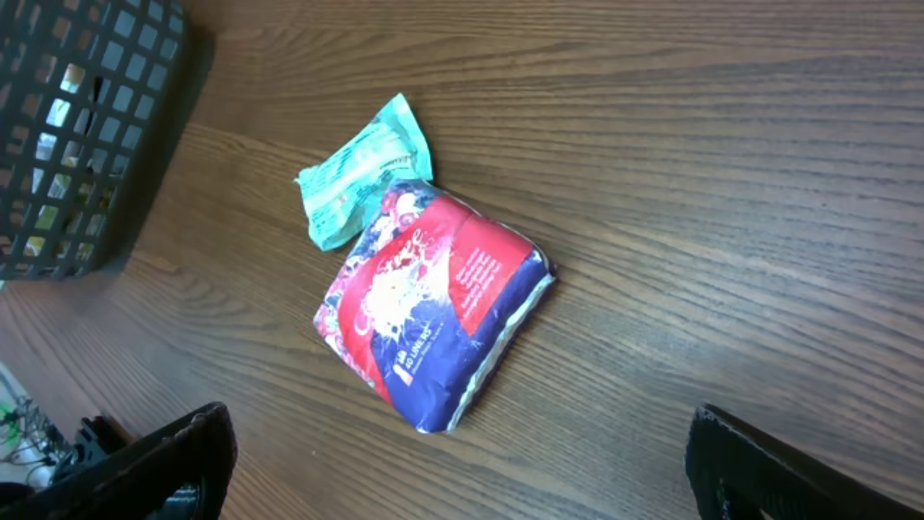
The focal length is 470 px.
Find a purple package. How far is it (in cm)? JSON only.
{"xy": [441, 283], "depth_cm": 28.4}
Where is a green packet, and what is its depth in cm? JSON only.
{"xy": [383, 156], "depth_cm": 35.8}
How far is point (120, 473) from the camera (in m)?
0.066
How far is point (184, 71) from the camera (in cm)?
53.7
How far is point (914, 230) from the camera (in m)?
0.227
